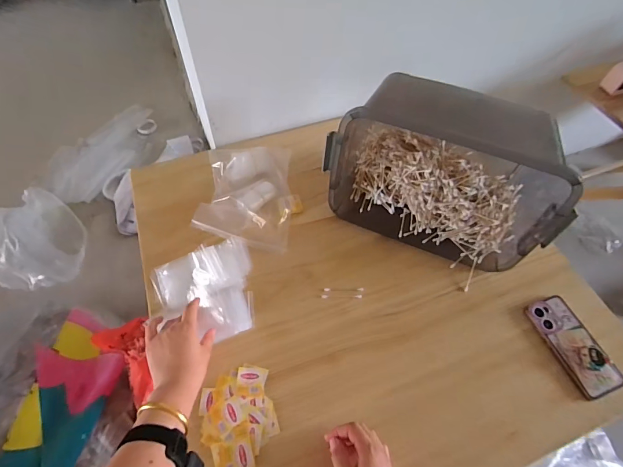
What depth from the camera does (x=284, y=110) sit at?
0.81 m

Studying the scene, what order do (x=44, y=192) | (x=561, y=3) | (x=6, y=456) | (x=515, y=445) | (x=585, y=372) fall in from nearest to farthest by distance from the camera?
(x=515, y=445)
(x=585, y=372)
(x=6, y=456)
(x=44, y=192)
(x=561, y=3)

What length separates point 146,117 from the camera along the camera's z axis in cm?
168.7

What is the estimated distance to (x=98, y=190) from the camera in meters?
1.38

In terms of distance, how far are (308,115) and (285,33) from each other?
6.79 inches

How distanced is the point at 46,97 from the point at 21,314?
1.53m

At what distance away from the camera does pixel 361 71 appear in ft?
2.58

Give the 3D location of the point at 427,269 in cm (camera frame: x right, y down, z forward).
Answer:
(21.9, 6.8, 65.7)

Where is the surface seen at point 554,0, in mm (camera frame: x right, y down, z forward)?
(1014, -970, 1444)

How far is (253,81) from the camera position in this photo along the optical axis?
30.41 inches

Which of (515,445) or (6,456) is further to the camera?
(6,456)

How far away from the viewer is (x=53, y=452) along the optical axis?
778mm

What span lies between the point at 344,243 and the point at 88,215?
1124 millimetres

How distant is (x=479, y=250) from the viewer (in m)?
0.67

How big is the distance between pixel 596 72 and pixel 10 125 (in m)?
2.58

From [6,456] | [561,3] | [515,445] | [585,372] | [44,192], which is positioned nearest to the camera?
[515,445]

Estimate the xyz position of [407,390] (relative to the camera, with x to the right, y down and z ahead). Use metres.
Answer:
(0.152, 0.248, 0.545)

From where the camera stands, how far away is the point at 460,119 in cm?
56.8

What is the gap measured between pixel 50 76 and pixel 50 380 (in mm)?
1913

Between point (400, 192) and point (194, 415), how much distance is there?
540 mm

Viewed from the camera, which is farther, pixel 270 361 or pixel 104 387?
pixel 104 387

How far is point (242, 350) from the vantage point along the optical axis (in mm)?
577

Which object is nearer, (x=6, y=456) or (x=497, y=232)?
(x=497, y=232)
